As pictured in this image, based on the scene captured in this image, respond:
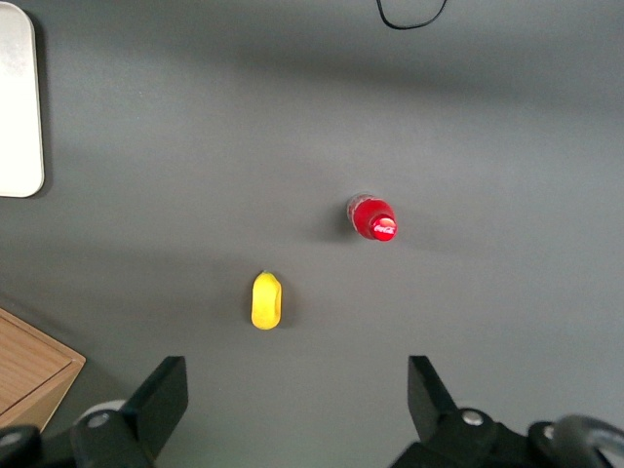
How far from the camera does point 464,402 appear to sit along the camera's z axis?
71.5 cm

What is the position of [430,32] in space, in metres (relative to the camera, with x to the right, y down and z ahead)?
(0.160, -0.282, 0.552)

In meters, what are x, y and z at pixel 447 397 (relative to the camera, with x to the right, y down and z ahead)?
(0.038, 0.049, 0.114)

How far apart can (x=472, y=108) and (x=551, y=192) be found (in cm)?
18.6

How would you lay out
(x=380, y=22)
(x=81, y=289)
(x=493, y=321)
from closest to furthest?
(x=380, y=22)
(x=81, y=289)
(x=493, y=321)

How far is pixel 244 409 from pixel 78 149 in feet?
1.593

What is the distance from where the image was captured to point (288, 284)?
61.6cm

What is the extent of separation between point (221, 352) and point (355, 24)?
1.772 ft

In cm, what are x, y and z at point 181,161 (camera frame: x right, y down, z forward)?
(-20.0, -10.3, 57.1)

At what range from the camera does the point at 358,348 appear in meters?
0.647

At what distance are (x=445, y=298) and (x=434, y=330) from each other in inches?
2.25

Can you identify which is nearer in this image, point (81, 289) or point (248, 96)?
point (248, 96)

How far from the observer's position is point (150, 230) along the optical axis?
58.8 centimetres

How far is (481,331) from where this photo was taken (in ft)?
2.148

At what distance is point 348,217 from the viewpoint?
1.946 feet

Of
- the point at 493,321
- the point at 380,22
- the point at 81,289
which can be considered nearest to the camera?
the point at 380,22

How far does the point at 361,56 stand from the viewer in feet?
1.820

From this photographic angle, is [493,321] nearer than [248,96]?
No

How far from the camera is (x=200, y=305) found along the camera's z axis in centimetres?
61.7

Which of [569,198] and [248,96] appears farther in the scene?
[569,198]

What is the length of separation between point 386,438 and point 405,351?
165mm

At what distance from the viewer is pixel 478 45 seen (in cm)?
56.0

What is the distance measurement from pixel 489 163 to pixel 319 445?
55.6 centimetres
